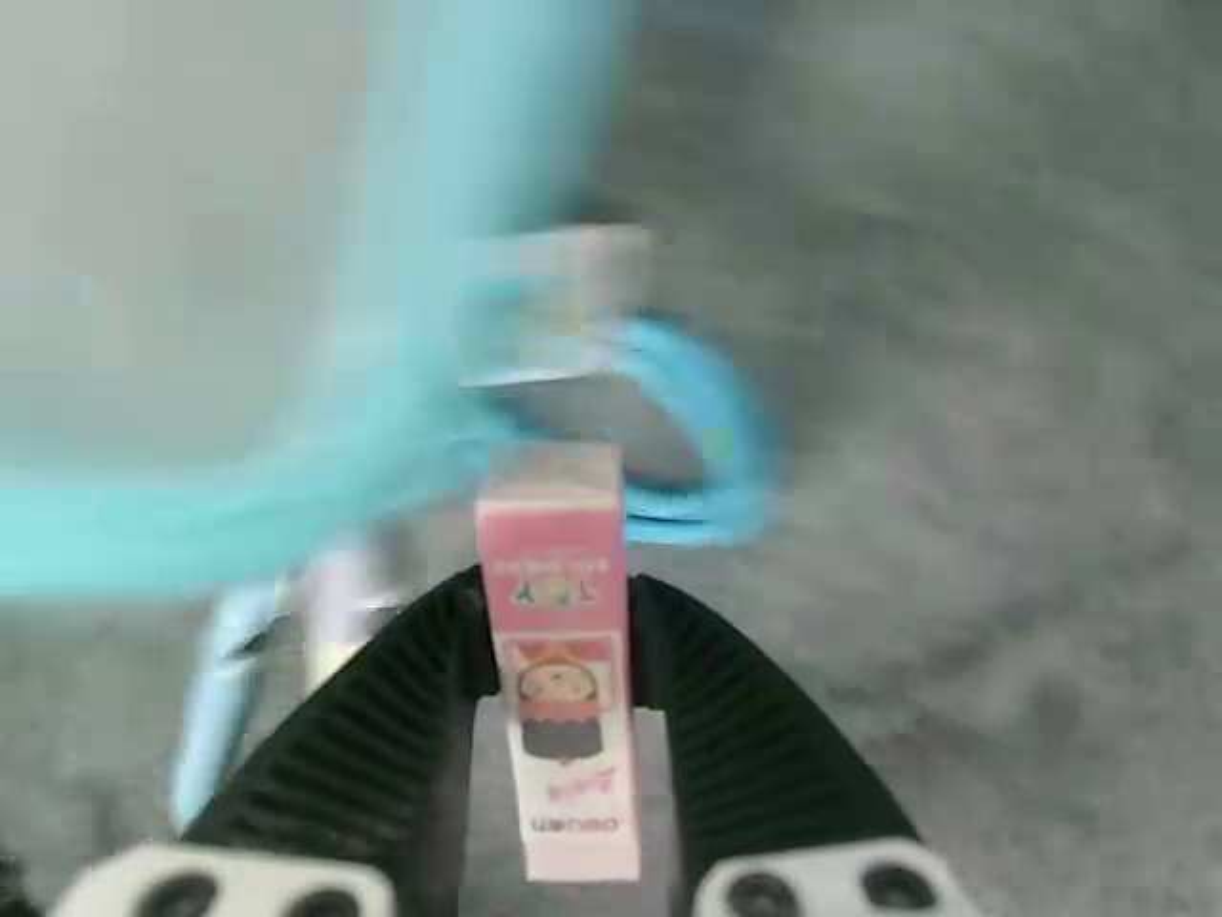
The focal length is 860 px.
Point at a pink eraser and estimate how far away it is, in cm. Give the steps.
Position in the image: (552, 705)
Endpoints: (498, 671), (629, 659)
Apparent span = sqrt((629 - 498)^2 + (671 - 659)^2) = 132 px
Actual span ≈ 1.9 cm
Depth = focal length * actual span / apparent span = 860 * 1.9 / 132 = 12.4 cm
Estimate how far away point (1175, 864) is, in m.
0.248
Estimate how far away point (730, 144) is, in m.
0.157
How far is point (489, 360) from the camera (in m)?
0.178
